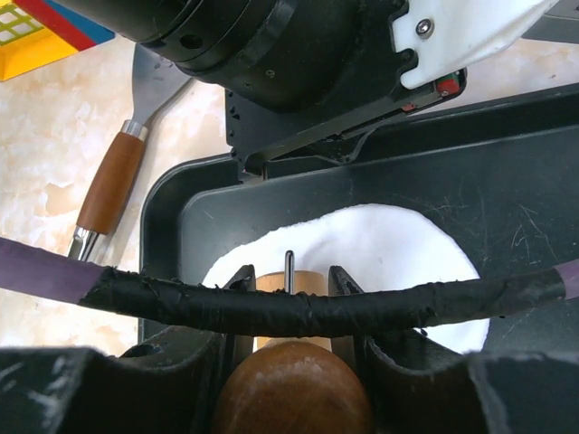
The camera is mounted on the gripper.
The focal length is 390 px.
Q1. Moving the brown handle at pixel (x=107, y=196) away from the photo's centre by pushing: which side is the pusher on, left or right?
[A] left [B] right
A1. B

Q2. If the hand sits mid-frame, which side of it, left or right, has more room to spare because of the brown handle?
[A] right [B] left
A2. A

